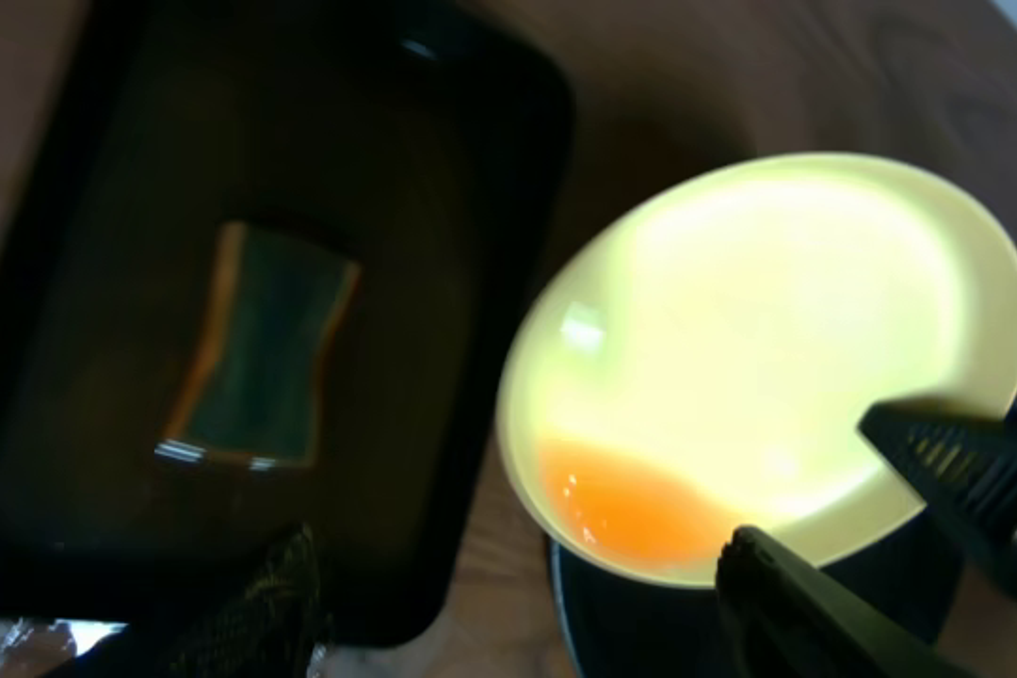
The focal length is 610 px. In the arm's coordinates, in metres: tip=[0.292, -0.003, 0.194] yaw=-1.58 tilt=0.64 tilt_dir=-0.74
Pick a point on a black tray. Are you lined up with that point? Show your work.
Black tray: at (355, 123)
Where the gripper would land if lowered vertically: (320, 414)
Gap right in the picture ≈ 0.013 m
Gap up in the picture ≈ 0.133 m
Picture right, in the arm's axes = (cos(yaw), sin(yaw)) = (cos(-1.58), sin(-1.58)) = (-0.009, -1.000)
Picture up, in the arm's axes = (-sin(yaw), cos(yaw)) = (1.000, -0.009)
Move = gap right * picture right + gap up * picture up = 0.013 * (-0.009, -1.000) + 0.133 * (1.000, -0.009) = (0.133, -0.014) m
Goal = tip + move = (0.292, -0.003) + (0.133, -0.014) = (0.425, -0.017) m
Length of the move = sqrt(0.133^2 + (-0.014)^2) = 0.134 m
Lined up (within 0.02 m)? 0.134 >= 0.02, so no
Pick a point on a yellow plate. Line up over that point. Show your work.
Yellow plate: at (803, 290)
Where the gripper would land if lowered vertically: (320, 414)
Gap right in the picture ≈ 0.147 m
Gap up in the picture ≈ 0.052 m
Picture right, in the arm's axes = (cos(yaw), sin(yaw)) = (cos(-1.58), sin(-1.58)) = (-0.009, -1.000)
Picture up, in the arm's axes = (-sin(yaw), cos(yaw)) = (1.000, -0.009)
Move = gap right * picture right + gap up * picture up = 0.147 * (-0.009, -1.000) + 0.052 * (1.000, -0.009) = (0.051, -0.147) m
Goal = tip + move = (0.292, -0.003) + (0.051, -0.147) = (0.343, -0.150) m
Length of the move = sqrt(0.051^2 + (-0.147)^2) = 0.156 m
Lined up before the move (within 0.02 m)? 0.156 >= 0.02, so no
